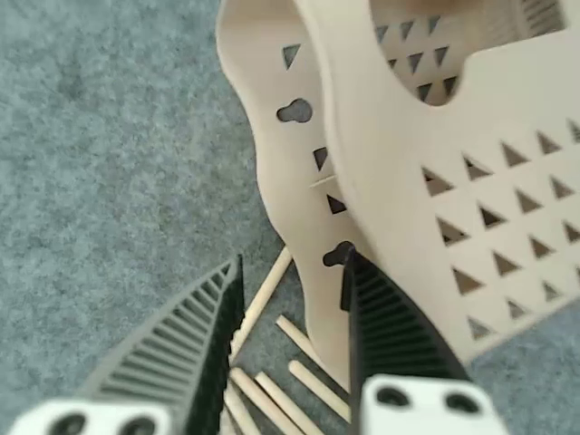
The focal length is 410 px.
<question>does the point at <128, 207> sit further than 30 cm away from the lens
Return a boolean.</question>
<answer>false</answer>
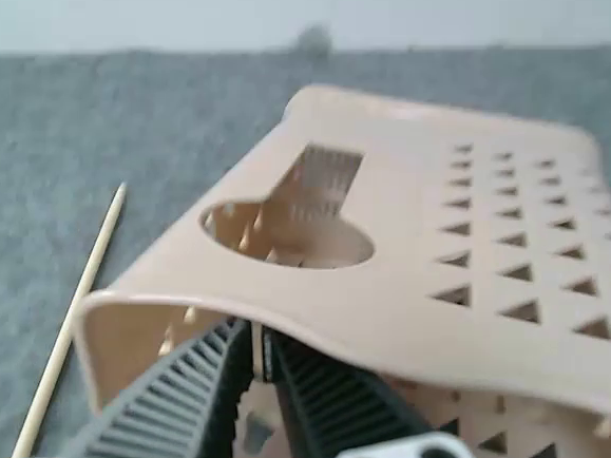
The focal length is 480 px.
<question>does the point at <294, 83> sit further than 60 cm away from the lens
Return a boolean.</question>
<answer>false</answer>
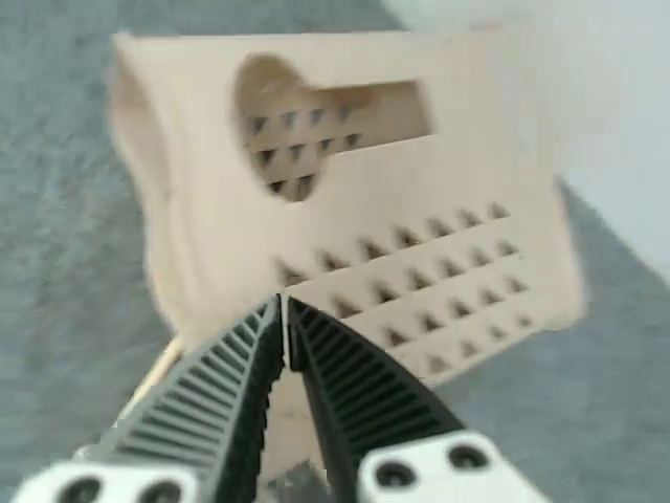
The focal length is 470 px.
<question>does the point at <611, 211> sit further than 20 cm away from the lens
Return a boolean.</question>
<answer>true</answer>
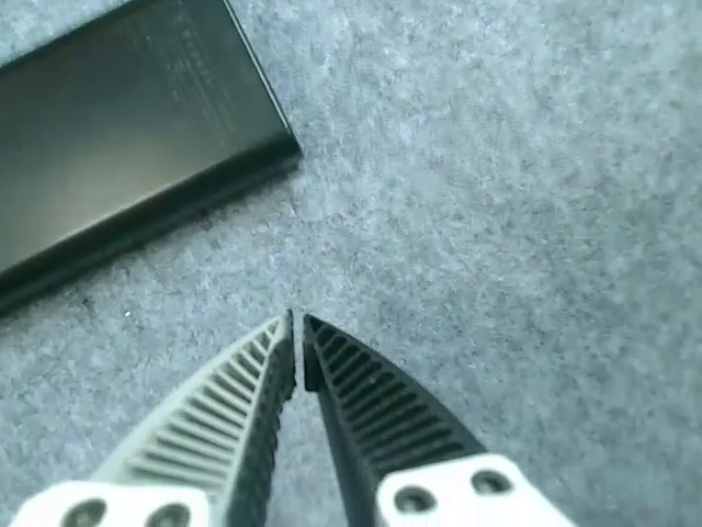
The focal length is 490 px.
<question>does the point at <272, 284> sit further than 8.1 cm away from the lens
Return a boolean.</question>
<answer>true</answer>
